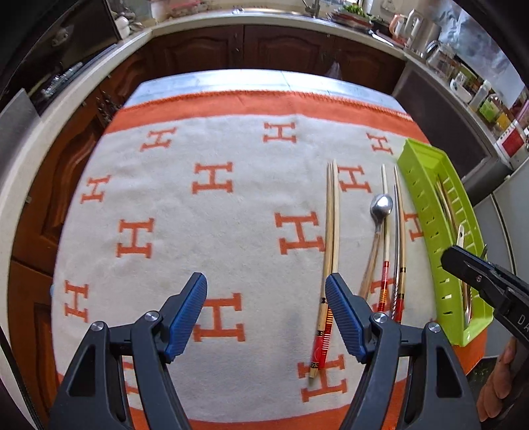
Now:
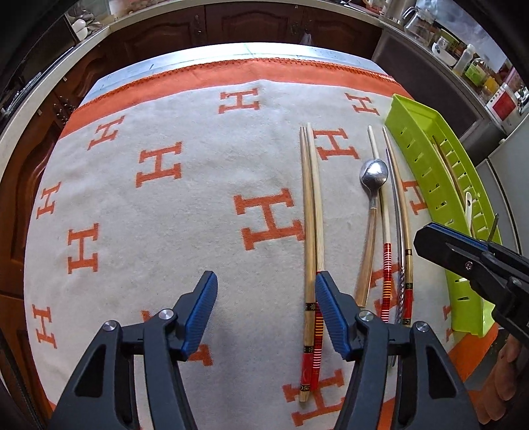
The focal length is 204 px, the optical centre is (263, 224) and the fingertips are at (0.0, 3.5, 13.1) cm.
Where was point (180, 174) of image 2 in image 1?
[231, 189]
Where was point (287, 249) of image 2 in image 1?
[311, 257]
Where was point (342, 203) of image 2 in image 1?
[354, 227]
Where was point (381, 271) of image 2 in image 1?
[379, 282]
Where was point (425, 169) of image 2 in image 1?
[425, 204]
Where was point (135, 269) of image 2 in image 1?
[188, 260]
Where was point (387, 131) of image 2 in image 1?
[398, 169]
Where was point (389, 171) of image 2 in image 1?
[394, 205]
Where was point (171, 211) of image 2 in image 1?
[223, 218]
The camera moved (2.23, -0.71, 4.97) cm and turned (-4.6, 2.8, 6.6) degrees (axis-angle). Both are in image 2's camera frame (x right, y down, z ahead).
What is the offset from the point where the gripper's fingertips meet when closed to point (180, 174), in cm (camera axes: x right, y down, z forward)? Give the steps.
Match in image 1: (231, 189)
Lens distortion: too large to triangulate
Depth ≈ 16.3 cm
Right of the camera ≈ -7.2 cm
Down from the camera ≈ -4.3 cm
Offset = (right, down, depth) - fingertips = (-7.2, -4.3, 16.3) - (0.0, 3.5, 13.1) = (-7.2, -7.8, 3.2) cm
Between the fingers? no
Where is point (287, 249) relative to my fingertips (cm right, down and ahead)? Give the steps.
Match in image 1: (311, 257)
Lens distortion: too large to triangulate
Depth ≈ 14.7 cm
Right of the camera = (x - centre x) * depth / focal length = (287 - 263) * 14.7 / 204 = 1.7 cm
Down from the camera = (y - centre y) * depth / focal length = (249 - 224) * 14.7 / 204 = 1.8 cm
Offset = (right, down, depth) - fingertips = (1.7, 1.8, 14.7) - (0.0, 3.5, 13.1) = (1.7, -1.7, 1.6) cm
Between the fingers? no
